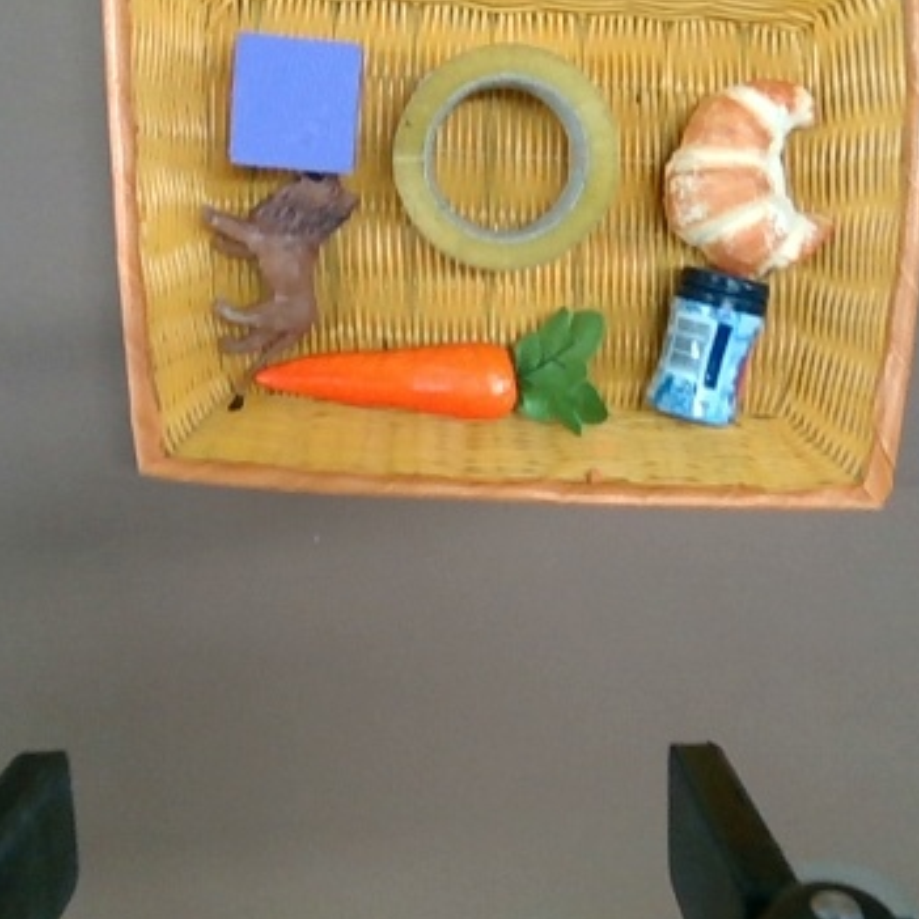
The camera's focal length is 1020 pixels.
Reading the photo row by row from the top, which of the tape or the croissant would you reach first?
the tape
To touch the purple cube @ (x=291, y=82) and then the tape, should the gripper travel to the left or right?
right
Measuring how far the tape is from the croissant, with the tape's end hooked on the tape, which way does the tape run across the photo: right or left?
right
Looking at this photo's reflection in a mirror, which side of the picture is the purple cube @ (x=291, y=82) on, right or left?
right
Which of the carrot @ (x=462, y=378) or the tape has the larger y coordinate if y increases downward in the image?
the carrot
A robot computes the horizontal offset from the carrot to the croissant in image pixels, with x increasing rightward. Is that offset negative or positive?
positive
